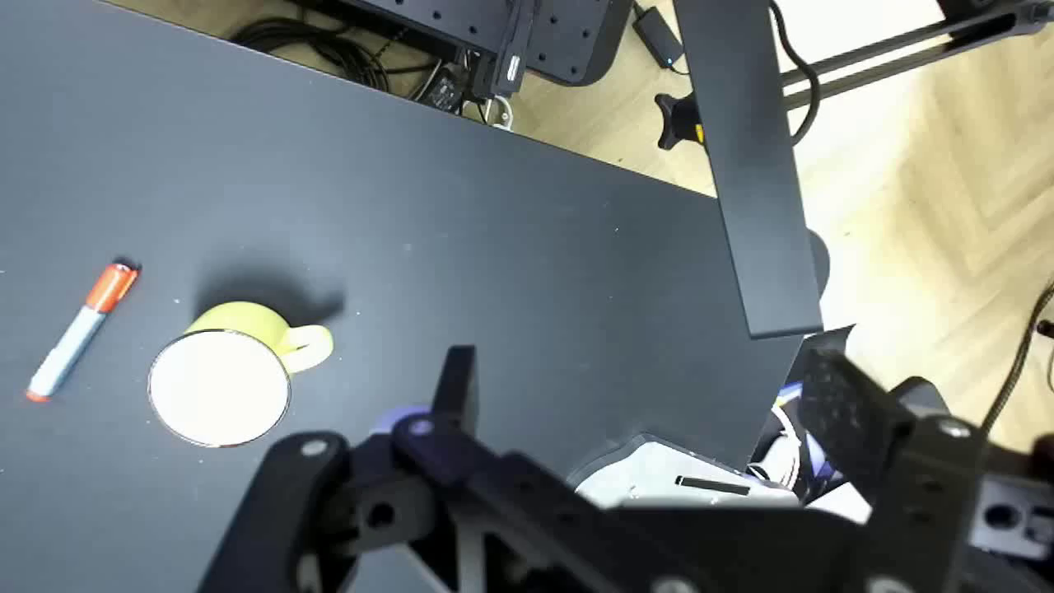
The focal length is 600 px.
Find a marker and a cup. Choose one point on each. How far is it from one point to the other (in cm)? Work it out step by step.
Marker: pixel (80, 334), depth ~ 48.0 cm
Cup: pixel (221, 388), depth ~ 44.4 cm
Gap in the image plane ~ 13.6 cm
Depth gap = 48.0 - 44.4 = 3.6 cm
Total distance = sqrt(gap in the image plane**2 + depth gap**2) = sqrt(13.6**2 + 3.6**2) = 14.1 cm
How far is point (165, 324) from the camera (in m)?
0.50
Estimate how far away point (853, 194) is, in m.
1.54
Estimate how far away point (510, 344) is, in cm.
58.4
